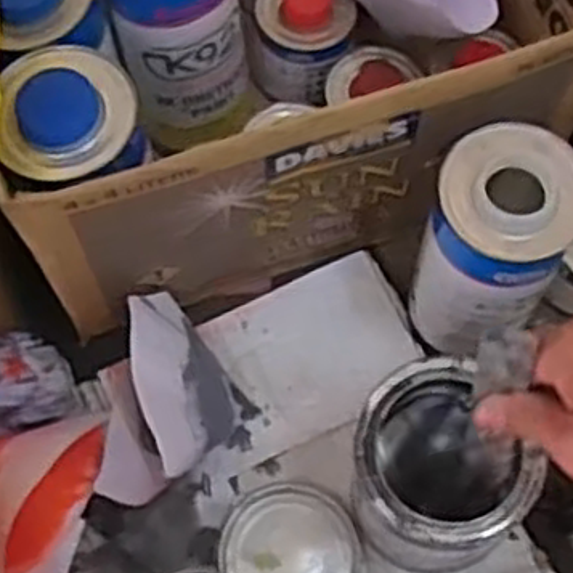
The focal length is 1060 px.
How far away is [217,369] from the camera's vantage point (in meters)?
0.709

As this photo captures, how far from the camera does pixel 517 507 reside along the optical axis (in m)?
0.586

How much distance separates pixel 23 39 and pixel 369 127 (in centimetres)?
20.4

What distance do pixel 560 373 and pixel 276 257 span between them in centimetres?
30.5

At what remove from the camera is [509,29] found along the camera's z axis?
753 millimetres

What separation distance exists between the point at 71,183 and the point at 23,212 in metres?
0.030

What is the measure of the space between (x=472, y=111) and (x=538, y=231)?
0.127 m

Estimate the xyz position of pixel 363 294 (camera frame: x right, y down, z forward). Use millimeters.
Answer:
(54, 5, 746)

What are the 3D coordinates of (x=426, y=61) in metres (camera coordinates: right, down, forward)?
(0.101, -0.162, 0.760)

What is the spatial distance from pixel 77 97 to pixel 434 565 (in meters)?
0.372

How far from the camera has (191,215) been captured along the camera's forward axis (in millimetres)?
624

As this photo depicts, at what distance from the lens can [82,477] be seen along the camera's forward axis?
0.703 m

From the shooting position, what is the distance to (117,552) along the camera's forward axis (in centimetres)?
70.1

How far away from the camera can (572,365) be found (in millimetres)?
468

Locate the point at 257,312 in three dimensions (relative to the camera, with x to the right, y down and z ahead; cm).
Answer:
(-2.0, 1.8, 75.1)

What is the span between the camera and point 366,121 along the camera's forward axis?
0.596 metres

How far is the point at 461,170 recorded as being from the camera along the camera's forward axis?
22.82 inches
